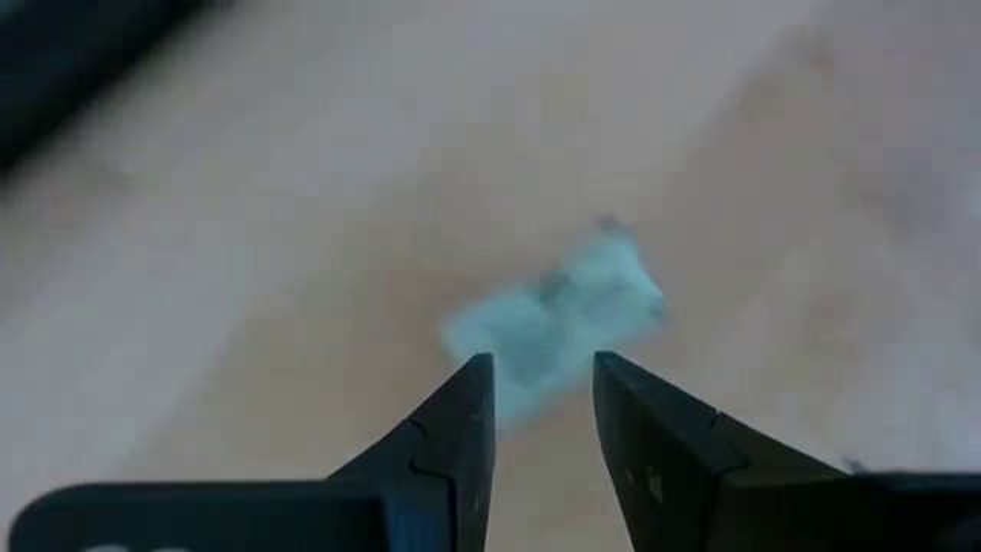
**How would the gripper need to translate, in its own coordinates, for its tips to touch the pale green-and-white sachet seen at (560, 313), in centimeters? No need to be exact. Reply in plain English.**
To get to the pale green-and-white sachet seen at (560, 313): 1 cm to the right, 0 cm up and 3 cm forward.

